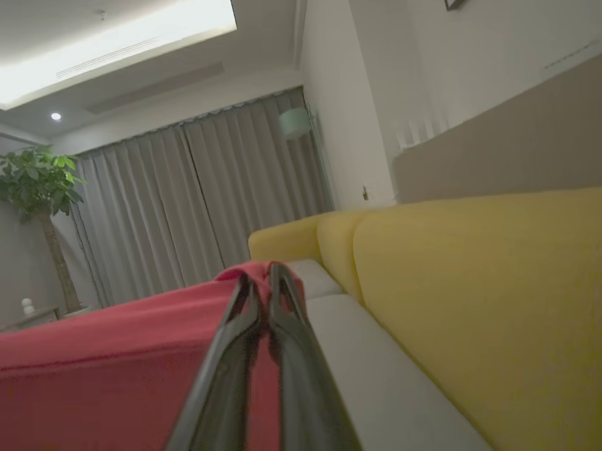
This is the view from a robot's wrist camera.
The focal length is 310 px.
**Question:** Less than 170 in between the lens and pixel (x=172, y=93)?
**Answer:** yes

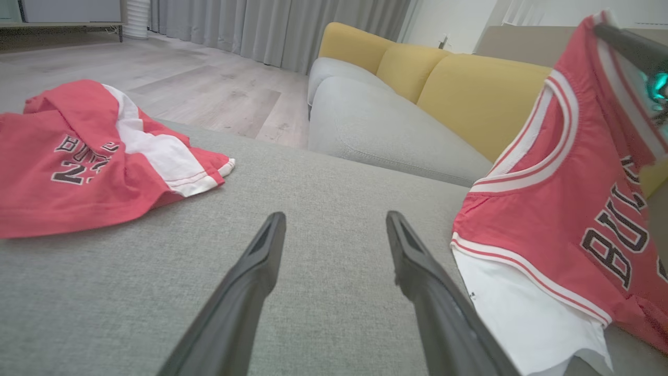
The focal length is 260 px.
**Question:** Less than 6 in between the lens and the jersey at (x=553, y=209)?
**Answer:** no

